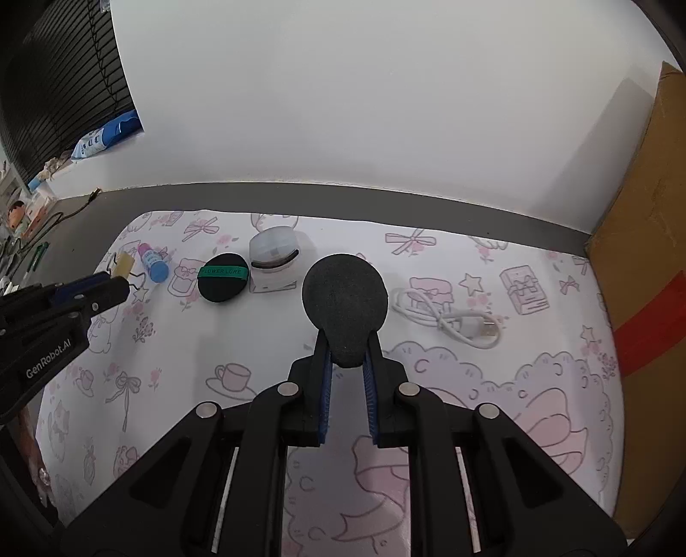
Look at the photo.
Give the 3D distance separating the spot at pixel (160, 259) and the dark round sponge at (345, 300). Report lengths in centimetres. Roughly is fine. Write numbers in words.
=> seventeen centimetres
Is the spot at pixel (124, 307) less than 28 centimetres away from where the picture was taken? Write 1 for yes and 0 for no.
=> 1
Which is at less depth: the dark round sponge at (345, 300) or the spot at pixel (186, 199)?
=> the dark round sponge at (345, 300)
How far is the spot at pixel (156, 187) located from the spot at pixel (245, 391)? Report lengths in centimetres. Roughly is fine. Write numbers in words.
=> thirty-three centimetres
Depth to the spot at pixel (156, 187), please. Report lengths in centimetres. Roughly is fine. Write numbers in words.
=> twenty-nine centimetres
